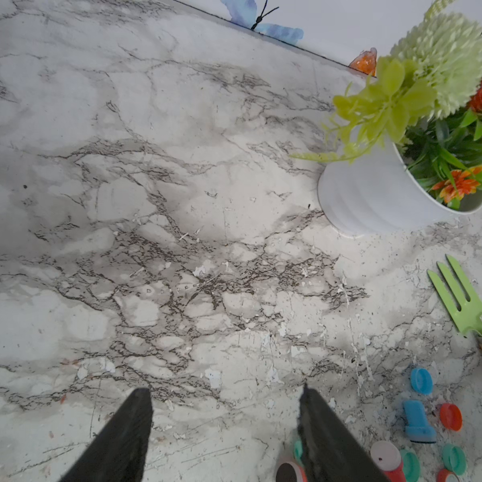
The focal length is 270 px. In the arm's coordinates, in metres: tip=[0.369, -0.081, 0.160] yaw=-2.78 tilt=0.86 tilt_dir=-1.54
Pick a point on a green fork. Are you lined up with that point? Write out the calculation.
Green fork: at (466, 307)
Spot straight below the gripper: (160, 367)
Gap right in the image ≈ 0.407 m
Gap up in the image ≈ 0.060 m
Image right, in the arm's axes = (cos(yaw), sin(yaw)) = (cos(-2.78), sin(-2.78)) = (-0.935, -0.354)
Image up, in the arm's axes = (-sin(yaw), cos(yaw)) = (0.354, -0.935)
Move = gap right × image right + gap up × image up = 0.407 × (-0.935, -0.354) + 0.060 × (0.354, -0.935) = (-0.359, -0.200) m
Goal = tip + move = (0.369, -0.081) + (-0.359, -0.200) = (0.010, -0.281) m
Length of the move = √((-0.359)² + (-0.200)²) = 0.411 m
Lined up (within 0.02 m)? 0.411 ≥ 0.02, so no
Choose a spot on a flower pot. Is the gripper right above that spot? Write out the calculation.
Flower pot: at (372, 196)
Spot straight below the gripper: (160, 367)
Gap right in the image ≈ 0.174 m
Gap up in the image ≈ 0.138 m
Image right, in the arm's axes = (cos(yaw), sin(yaw)) = (cos(-2.78), sin(-2.78)) = (-0.935, -0.354)
Image up, in the arm's axes = (-sin(yaw), cos(yaw)) = (0.354, -0.935)
Move = gap right × image right + gap up × image up = 0.174 × (-0.935, -0.354) + 0.138 × (0.354, -0.935) = (-0.114, -0.191) m
Goal = tip + move = (0.369, -0.081) + (-0.114, -0.191) = (0.255, -0.272) m
Length of the move = √((-0.114)² + (-0.191)²) = 0.222 m
Lined up (within 0.02 m)? 0.222 ≥ 0.02, so no
